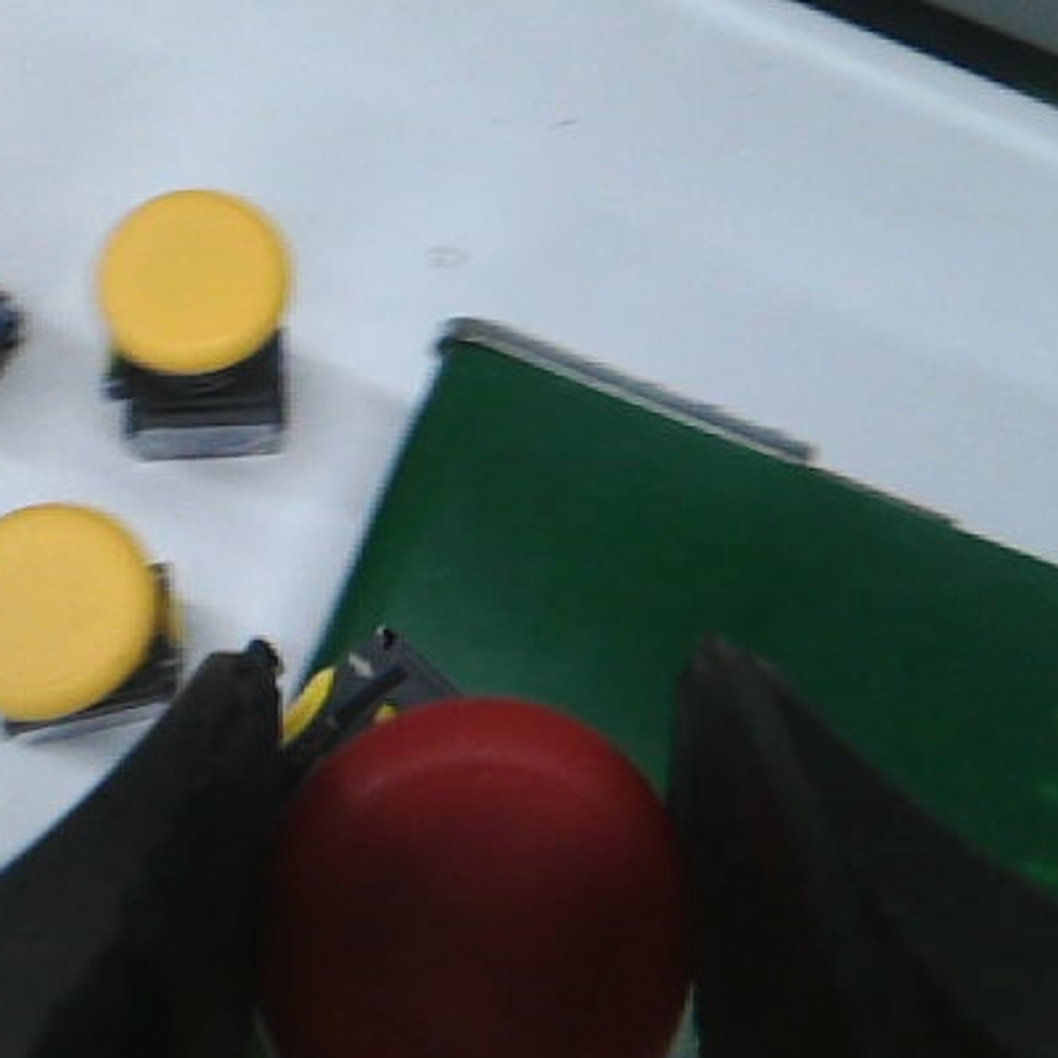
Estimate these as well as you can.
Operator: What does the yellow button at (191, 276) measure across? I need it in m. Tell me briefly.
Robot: To grasp the yellow button at (191, 276), the gripper must open about 0.036 m.
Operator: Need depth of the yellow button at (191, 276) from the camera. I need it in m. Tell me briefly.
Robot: Looking through the camera, the yellow button at (191, 276) is about 0.254 m away.
